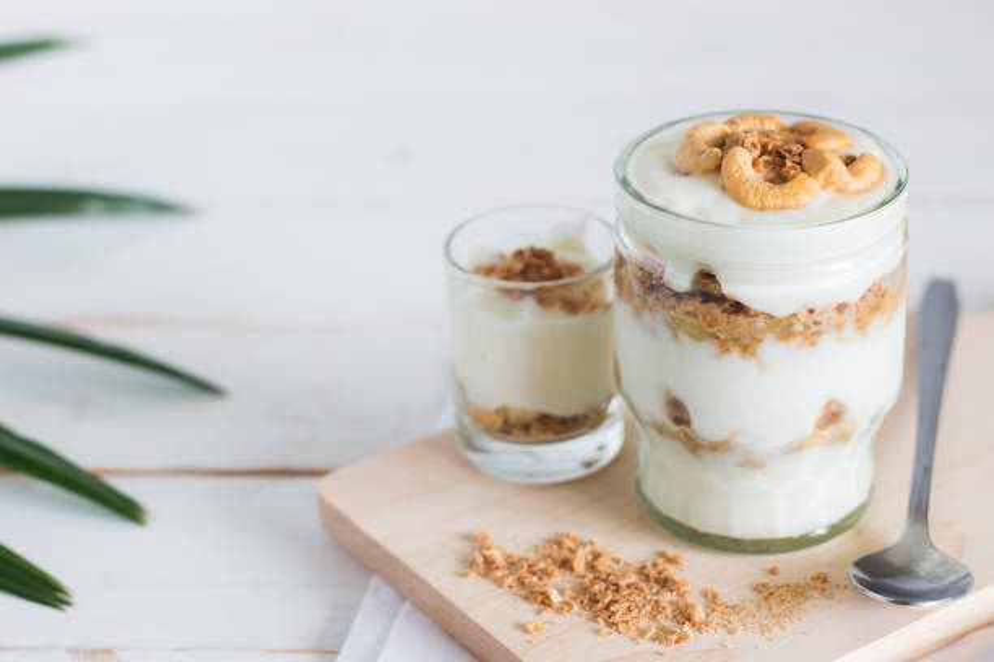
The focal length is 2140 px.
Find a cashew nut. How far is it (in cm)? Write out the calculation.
Location: (760, 189)
Opposite edges: (721, 171), (814, 198)
Span in pixels = √((814 - 721)² + (198 - 171)²) = 97 px
Actual span ≈ 2.4 cm
Depth = focal length × actual span / span in pixels = 2140 × 2.4 / 97 = 52.9 cm
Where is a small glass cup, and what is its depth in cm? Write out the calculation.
Location: (533, 343)
Opposite edges: (523, 206), (543, 482)
Span in pixels = √((543 - 523)² + (482 - 206)²) = 277 px
Actual span ≈ 7.8 cm
Depth = focal length × actual span / span in pixels = 2140 × 7.8 / 277 = 60.3 cm
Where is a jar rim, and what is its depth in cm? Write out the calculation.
Location: (780, 229)
Opposite edges: (614, 171), (907, 174)
Span in pixels = √((907 - 614)² + (174 - 171)²) = 293 px
Actual span ≈ 7.5 cm
Depth = focal length × actual span / span in pixels = 2140 × 7.5 / 293 = 54.8 cm
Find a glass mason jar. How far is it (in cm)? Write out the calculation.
Location: (757, 361)
Opposite edges: (754, 549), (793, 114)
Span in pixels = √((793 - 754)² + (549 - 114)²) = 437 px
Actual span ≈ 11.1 cm
Depth = focal length × actual span / span in pixels = 2140 × 11.1 / 437 = 54.4 cm
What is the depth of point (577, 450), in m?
0.61
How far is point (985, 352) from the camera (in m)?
0.66
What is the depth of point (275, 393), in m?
0.69
